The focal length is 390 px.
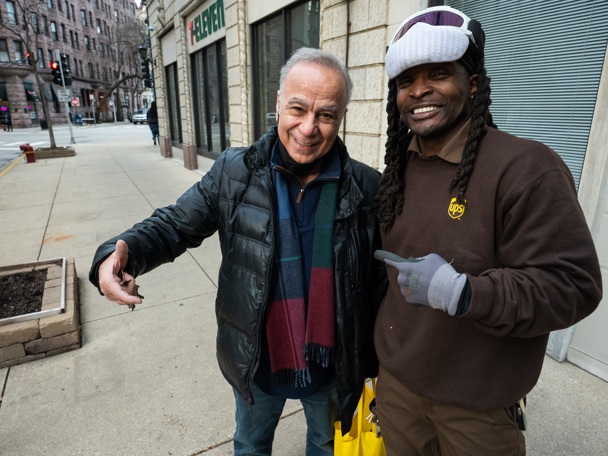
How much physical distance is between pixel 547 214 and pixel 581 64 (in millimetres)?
2154

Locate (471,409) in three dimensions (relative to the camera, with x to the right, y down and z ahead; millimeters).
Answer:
(538, 584, 1265)

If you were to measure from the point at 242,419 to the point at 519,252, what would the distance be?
1382 mm

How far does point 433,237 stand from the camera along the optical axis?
127 centimetres

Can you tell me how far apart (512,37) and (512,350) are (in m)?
2.67

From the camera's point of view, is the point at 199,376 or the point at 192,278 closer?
the point at 199,376

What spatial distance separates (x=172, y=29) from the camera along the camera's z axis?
11.9 meters

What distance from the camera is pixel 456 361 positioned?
1.28 meters

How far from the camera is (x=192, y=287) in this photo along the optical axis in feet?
13.7

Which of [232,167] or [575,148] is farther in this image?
[575,148]

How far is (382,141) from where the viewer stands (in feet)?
13.4

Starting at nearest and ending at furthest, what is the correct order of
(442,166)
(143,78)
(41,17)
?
(442,166), (143,78), (41,17)

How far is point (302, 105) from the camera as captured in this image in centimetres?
152

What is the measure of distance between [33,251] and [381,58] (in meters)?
4.90

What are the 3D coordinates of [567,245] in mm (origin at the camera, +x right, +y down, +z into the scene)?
(680, 44, 1017)

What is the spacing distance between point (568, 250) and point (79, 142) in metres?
24.2

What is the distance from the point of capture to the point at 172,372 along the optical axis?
2871 mm

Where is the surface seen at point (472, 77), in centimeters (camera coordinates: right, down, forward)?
(55, -50, 130)

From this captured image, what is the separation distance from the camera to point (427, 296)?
1.10 metres

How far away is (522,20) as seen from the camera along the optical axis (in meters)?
2.88

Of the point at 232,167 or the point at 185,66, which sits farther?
the point at 185,66

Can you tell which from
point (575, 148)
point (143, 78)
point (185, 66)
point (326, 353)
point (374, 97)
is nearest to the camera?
point (326, 353)

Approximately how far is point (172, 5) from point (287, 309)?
39.3 feet
